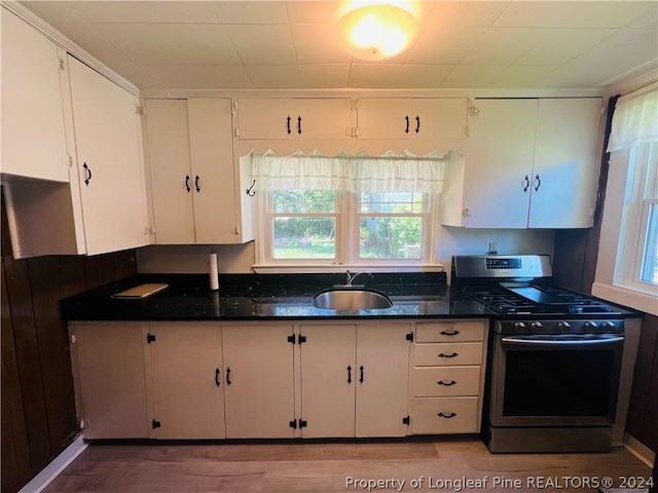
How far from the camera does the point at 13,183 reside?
4.85ft

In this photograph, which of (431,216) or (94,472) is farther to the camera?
(431,216)

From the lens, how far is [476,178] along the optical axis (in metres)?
2.11

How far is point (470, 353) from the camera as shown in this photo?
6.01 ft

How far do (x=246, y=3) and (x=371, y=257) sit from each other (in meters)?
1.87

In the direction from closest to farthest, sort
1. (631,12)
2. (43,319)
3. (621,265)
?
(631,12) → (43,319) → (621,265)

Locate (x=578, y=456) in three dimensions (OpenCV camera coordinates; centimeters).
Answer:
(154, 130, 179)

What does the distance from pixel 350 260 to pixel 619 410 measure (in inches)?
78.8

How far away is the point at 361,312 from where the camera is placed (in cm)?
178

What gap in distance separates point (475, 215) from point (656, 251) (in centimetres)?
104

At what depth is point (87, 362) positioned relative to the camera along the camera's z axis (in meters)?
1.78

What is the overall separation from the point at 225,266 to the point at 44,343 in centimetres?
115

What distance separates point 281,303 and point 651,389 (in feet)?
7.53

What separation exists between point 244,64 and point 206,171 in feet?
2.50

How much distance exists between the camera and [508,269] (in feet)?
7.71

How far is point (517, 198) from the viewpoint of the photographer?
212cm

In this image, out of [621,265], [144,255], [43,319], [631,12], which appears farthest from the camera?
[144,255]

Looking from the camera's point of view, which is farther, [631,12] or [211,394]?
[211,394]

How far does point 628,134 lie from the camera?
181 centimetres

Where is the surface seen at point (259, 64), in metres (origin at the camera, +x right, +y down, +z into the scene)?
(-0.40, -1.04, 1.66)

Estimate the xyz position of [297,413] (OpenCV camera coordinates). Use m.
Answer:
(-0.20, 1.07, 1.85)

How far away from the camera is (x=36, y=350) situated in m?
1.55
